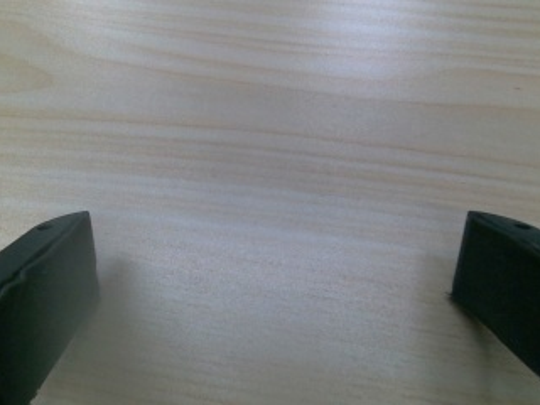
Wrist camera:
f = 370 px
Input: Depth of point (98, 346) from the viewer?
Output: About 0.092 m from the camera.
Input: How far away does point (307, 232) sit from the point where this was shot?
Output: It's about 0.110 m away.
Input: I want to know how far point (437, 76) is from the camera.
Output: About 0.140 m.
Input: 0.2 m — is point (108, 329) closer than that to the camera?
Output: Yes.
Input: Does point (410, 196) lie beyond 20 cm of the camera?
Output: No.
